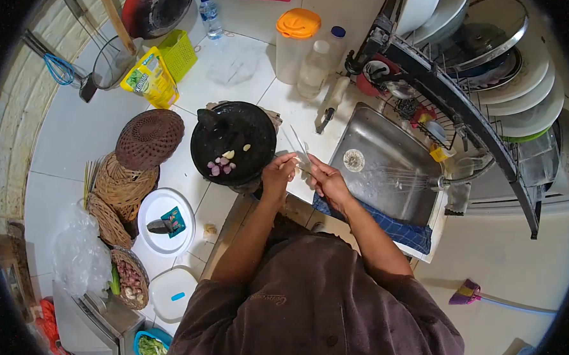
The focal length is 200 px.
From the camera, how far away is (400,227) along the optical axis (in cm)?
58.7

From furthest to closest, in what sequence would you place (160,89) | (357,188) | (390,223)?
(357,188)
(390,223)
(160,89)

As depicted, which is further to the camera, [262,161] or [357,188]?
[357,188]

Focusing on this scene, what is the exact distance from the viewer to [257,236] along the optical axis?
0.407 m

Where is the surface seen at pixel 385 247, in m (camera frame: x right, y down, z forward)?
(0.211, 0.147, 0.352)

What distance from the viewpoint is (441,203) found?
0.607m

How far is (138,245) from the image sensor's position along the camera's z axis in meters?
0.544

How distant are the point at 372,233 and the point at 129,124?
768 mm

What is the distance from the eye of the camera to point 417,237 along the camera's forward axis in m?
0.579

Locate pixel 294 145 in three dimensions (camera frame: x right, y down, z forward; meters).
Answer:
(0.031, -0.099, 0.595)

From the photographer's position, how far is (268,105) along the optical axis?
2.006 feet

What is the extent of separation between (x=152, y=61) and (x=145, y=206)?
44.8 cm

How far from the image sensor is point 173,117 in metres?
0.558

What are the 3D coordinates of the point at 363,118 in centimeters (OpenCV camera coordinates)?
(31.8, -23.8, 72.5)

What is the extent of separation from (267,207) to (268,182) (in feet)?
0.188

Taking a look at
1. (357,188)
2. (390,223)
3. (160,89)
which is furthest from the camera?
(357,188)

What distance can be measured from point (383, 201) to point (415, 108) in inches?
16.10

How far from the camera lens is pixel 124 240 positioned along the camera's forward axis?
437 mm

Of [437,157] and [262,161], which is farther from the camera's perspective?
[437,157]

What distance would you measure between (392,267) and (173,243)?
588 mm

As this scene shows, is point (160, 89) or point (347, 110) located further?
point (347, 110)

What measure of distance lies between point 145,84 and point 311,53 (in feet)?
1.593

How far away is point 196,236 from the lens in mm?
533
